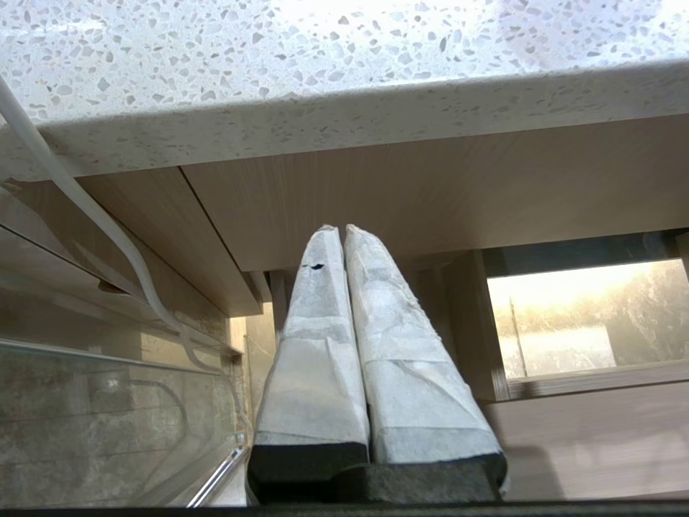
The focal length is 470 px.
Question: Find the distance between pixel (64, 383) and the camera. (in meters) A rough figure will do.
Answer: 0.81 meters.

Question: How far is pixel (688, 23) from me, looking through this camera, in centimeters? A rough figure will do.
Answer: 19 centimeters.

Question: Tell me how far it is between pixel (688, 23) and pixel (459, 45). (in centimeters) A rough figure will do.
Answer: 9 centimeters.

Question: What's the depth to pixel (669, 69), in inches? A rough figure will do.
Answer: 7 inches.

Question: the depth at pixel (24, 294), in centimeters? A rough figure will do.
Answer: 24 centimeters.

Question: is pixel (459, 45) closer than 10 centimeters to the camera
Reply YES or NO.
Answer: NO.

